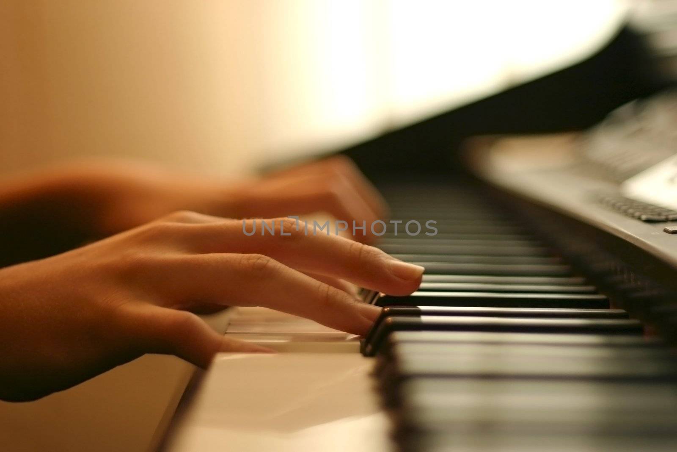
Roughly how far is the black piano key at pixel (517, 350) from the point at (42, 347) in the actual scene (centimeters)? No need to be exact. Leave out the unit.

17

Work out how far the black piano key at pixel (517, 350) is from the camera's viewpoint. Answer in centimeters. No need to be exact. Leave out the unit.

30

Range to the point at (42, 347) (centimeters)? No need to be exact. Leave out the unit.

34

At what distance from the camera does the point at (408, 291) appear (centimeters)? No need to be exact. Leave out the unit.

35

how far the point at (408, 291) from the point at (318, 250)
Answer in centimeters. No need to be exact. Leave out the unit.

4

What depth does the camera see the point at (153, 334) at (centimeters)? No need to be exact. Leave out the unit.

33

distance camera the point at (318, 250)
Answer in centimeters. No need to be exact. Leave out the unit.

36

